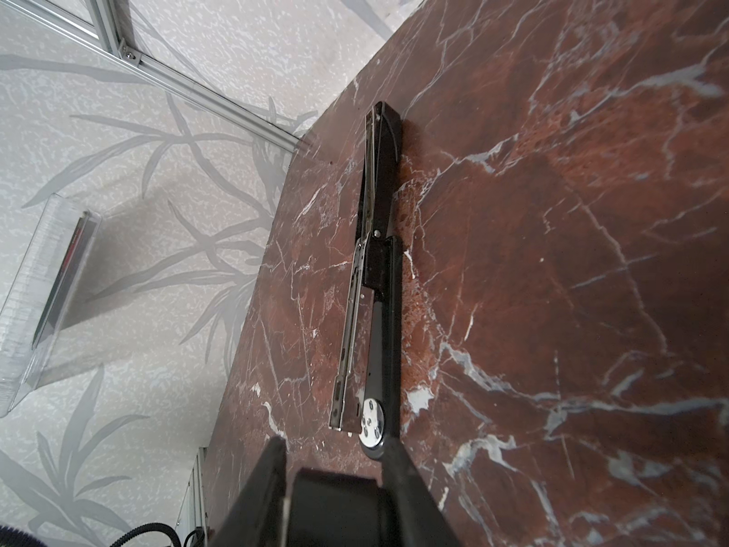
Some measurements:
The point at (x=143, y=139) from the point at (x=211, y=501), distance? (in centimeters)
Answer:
67.9 centimeters
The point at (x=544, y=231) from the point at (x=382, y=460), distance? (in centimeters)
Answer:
13.0 centimeters
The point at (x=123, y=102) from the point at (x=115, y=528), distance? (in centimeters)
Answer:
86.0 centimeters
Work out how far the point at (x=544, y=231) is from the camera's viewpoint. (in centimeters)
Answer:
16.2 centimeters
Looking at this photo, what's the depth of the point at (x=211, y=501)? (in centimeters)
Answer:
49.1 centimeters
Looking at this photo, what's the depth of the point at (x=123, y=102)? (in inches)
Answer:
23.4 inches
